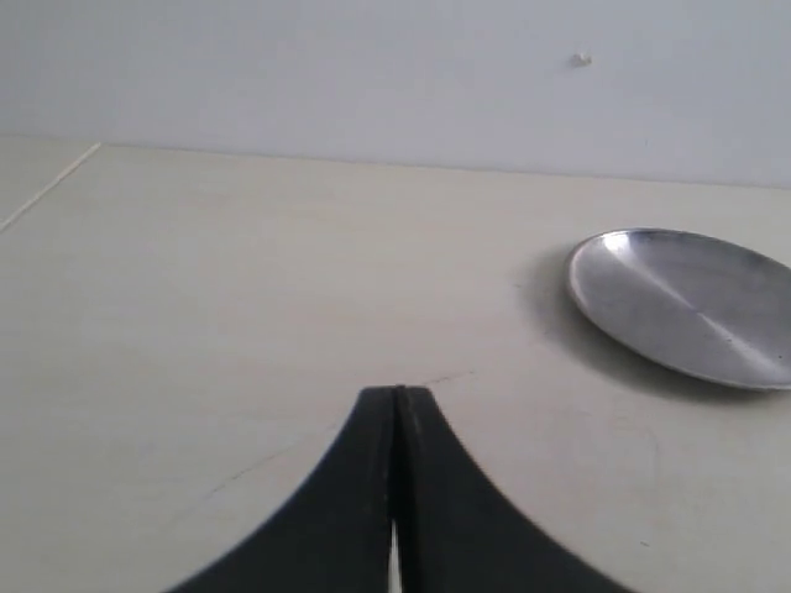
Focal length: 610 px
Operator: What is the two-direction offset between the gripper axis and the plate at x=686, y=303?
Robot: right by 0.225 m; down by 0.119 m
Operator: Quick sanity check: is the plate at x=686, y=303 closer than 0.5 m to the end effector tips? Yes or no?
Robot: yes
